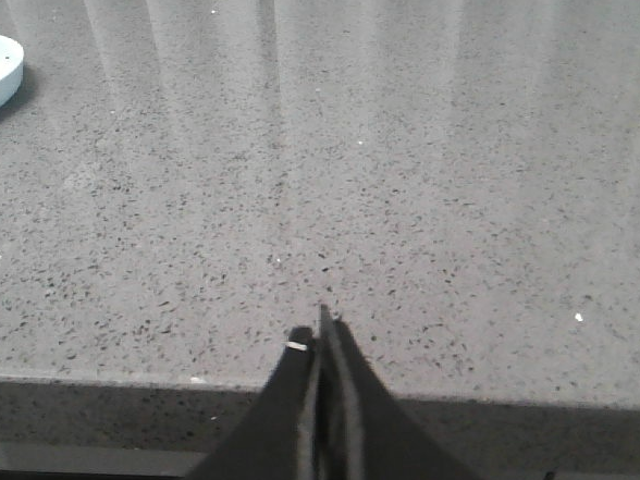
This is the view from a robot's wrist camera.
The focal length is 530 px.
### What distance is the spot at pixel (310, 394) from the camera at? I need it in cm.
8.6

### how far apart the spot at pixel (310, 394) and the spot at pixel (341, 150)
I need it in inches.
8.5

